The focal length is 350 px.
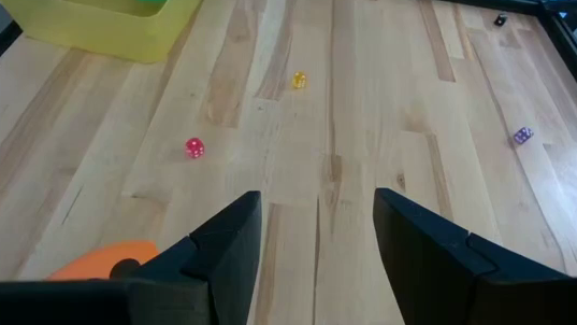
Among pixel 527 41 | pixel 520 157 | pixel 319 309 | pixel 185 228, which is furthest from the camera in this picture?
pixel 527 41

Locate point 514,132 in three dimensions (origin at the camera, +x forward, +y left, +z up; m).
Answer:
(0.406, -0.266, 0.035)

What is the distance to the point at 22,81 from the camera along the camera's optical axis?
1.199 feet

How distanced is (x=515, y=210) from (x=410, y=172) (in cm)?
10.8

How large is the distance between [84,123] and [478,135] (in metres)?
0.425

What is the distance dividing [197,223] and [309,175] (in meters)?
0.114

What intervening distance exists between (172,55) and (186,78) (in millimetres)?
43

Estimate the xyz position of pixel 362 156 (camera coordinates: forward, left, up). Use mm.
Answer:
(361, -77, 6)

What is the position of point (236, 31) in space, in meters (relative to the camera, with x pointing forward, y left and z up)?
(0.454, 0.068, 0.172)

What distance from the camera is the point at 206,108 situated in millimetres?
374

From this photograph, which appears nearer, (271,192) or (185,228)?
(185,228)

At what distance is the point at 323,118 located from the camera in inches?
15.11

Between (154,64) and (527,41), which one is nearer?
(154,64)

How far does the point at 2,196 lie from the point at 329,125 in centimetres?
30.6

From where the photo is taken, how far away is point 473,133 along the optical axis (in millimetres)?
397

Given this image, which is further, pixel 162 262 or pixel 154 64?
pixel 154 64

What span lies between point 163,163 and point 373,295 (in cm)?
21.9

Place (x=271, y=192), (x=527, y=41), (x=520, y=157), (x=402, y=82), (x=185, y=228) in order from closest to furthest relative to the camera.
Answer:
(x=185, y=228), (x=271, y=192), (x=520, y=157), (x=402, y=82), (x=527, y=41)

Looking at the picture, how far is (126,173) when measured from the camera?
0.319 meters

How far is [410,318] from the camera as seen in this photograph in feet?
0.274

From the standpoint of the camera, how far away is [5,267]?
0.864 feet

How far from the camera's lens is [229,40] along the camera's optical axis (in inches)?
17.46

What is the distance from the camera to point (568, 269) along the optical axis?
314 millimetres
